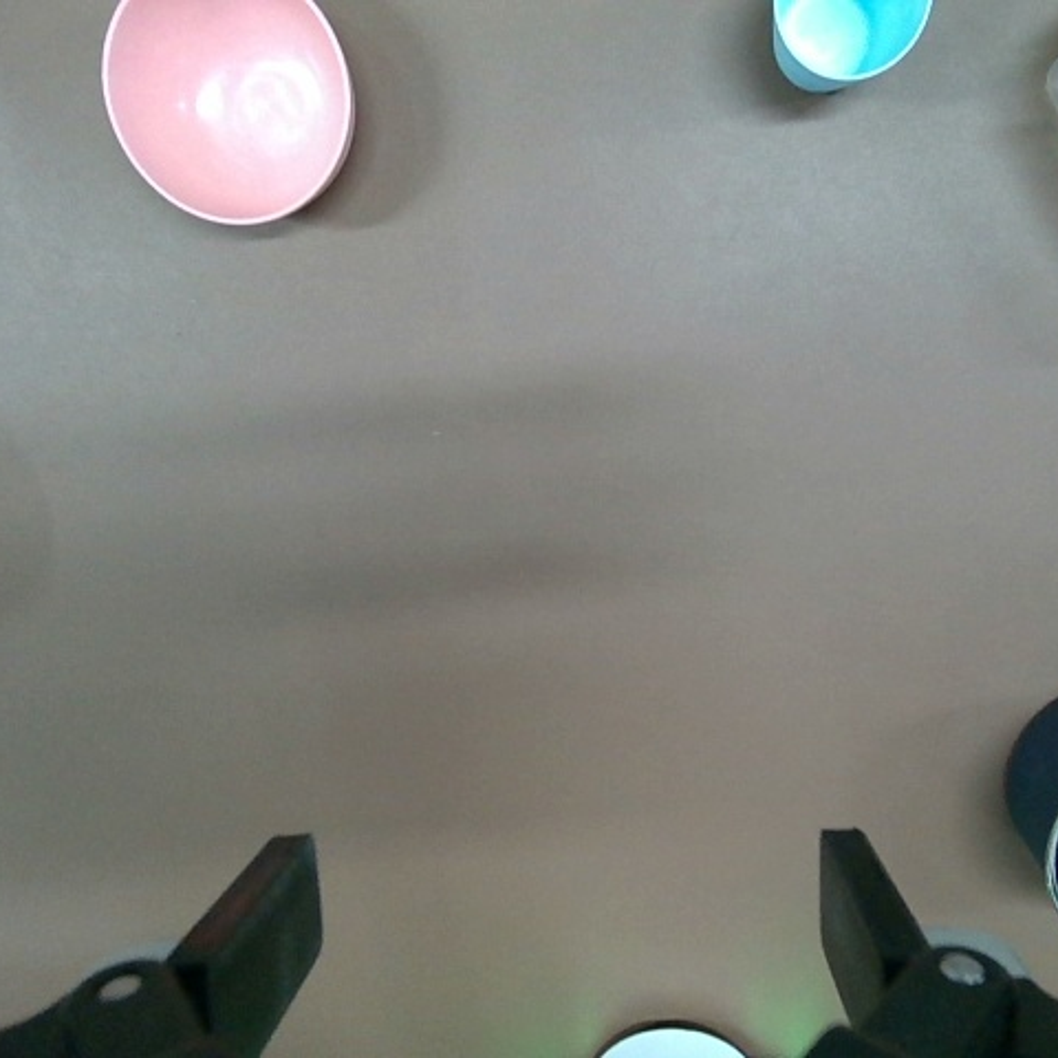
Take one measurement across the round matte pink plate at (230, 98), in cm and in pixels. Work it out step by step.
Real span: about 13.9 cm
Opposite edges: (109, 112), (351, 112)
Span in the image = 351 - 109 = 242 px
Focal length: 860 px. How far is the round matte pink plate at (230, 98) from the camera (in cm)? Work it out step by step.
Distance = focal length * real span / span in the image = 860 * 13.9 / 242 = 49.4 cm
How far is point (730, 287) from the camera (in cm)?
53.7
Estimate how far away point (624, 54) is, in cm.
50.3
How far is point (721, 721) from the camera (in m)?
0.62
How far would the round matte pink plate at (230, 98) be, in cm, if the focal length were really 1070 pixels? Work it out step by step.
Distance = focal length * real span / span in the image = 1070 * 13.9 / 242 = 61.5 cm
